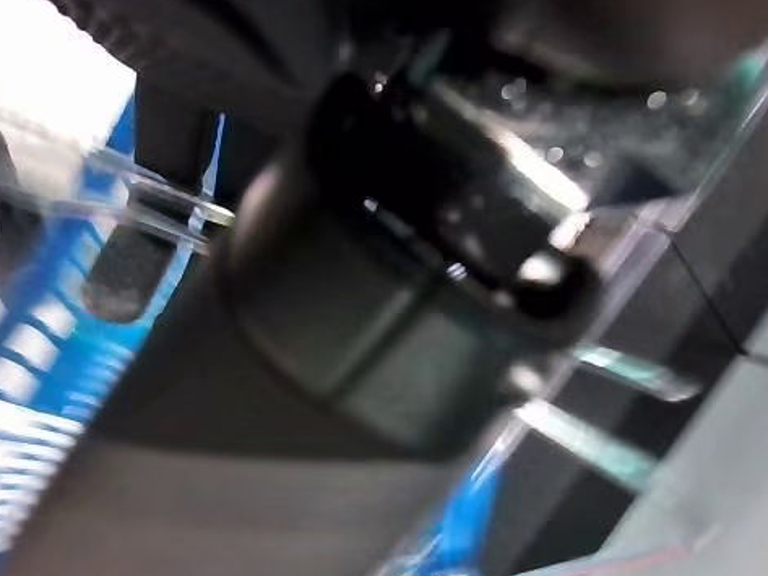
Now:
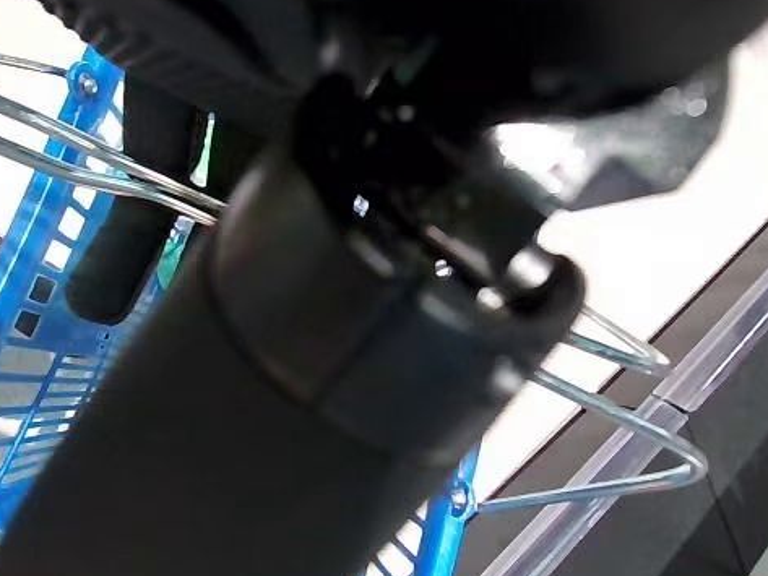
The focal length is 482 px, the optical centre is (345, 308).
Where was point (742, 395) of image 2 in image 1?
[726, 198]
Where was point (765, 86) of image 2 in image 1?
out of view
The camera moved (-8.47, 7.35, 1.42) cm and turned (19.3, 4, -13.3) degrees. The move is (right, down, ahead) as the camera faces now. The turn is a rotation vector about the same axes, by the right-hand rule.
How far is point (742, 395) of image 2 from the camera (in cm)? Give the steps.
In image 1: (726, 198)
Lens distortion: small
With the camera's turn undone = (726, 198) rotated by (-19.3, -4, 13.3) degrees = (674, 446)
Shift in x = 674 − 742 = -68 px
Pixels from centre = 674 − 345 = 329 px
Depth = (focal length × move right − pixels from centre × move ahead) ÷ shift = (482 × (-8.47) − 329 × 1.42) ÷ (-68) = (-4082.54 − 467.18) ÷ (-68) = -4549.72 ÷ (-68) = 66.9 cm
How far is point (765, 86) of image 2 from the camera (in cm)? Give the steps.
In image 1: out of view, so can't triangulate
Depth by eye ≈ 90.2 cm
